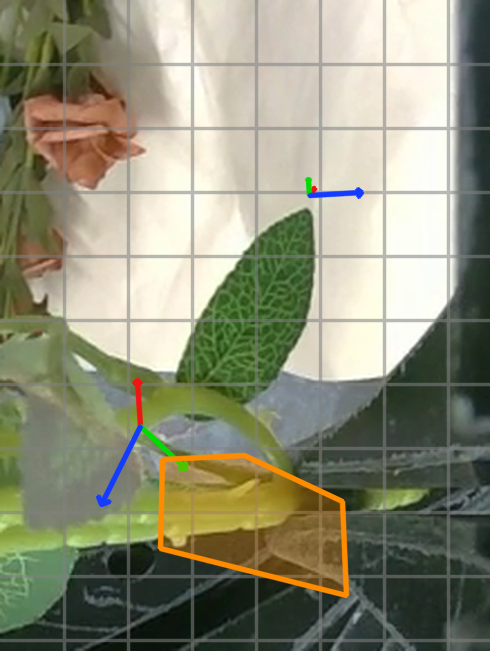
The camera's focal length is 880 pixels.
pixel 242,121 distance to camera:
446 mm.
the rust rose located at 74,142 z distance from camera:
428 mm.
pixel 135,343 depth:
545 mm.
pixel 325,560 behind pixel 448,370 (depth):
35 mm.
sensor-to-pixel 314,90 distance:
426 mm.
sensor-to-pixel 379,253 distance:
457 mm.
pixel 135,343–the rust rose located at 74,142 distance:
153 mm.
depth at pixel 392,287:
464 mm.
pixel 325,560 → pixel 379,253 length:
353 mm.
